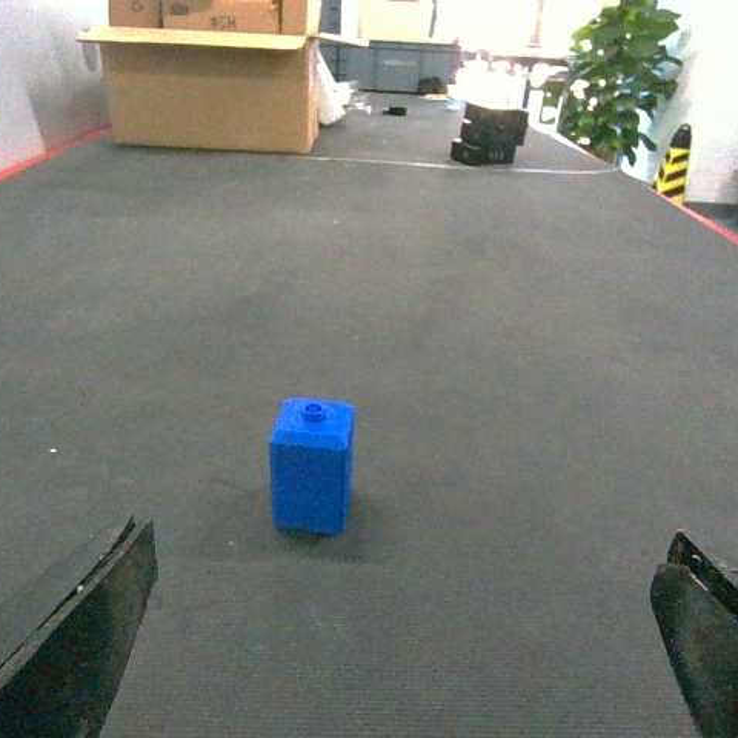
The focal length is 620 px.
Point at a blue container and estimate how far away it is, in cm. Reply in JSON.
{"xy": [312, 429], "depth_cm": 35.9}
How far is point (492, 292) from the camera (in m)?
0.763
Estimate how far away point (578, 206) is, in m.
1.144
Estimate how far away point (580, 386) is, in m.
0.567
